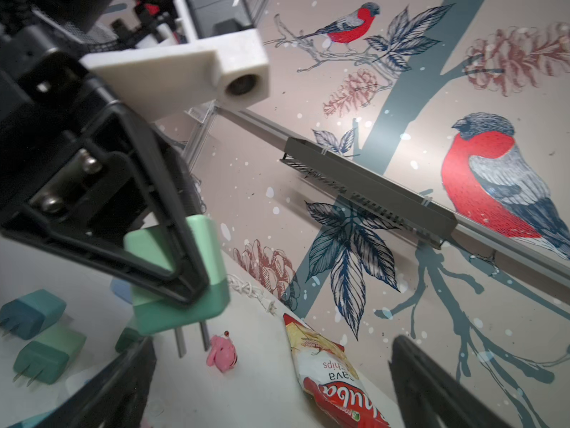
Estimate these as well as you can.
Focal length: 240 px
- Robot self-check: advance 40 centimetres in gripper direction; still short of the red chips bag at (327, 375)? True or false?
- false
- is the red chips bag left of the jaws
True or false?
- false
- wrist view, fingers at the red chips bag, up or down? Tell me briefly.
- Down, as the camera sees it.
